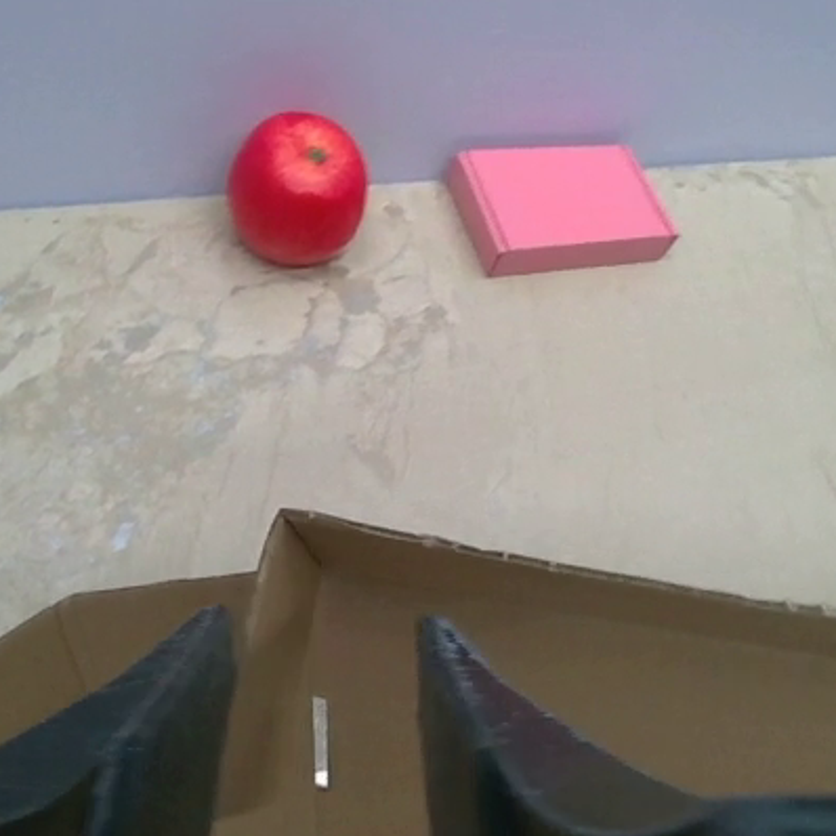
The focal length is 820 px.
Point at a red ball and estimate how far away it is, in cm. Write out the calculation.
Pixel: (297, 175)
Endpoints: (297, 112), (297, 265)
Apparent size = 265 − 112 = 153 px
Real size ≈ 7.8 cm
Distance from the camera = focal length × real size / apparent size = 820 × 7.8 / 153 = 41.8 cm
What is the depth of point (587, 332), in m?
0.50
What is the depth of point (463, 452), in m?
0.44
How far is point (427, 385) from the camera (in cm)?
45.6
